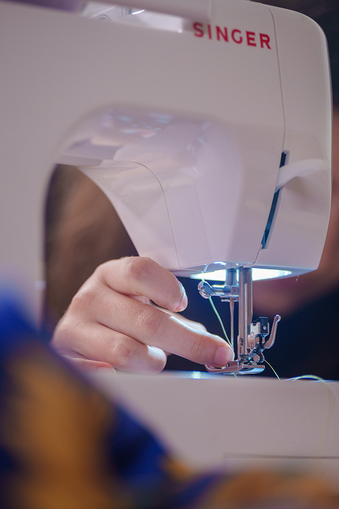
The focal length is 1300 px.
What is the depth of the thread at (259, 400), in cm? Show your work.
Endpoints: (331, 292), (331, 457)
Actual span ≈ 7.7 cm
Apparent span = 457 - 292 = 165 px
Depth = focal length × actual span / apparent span = 1300 × 7.7 / 165 = 60.7 cm
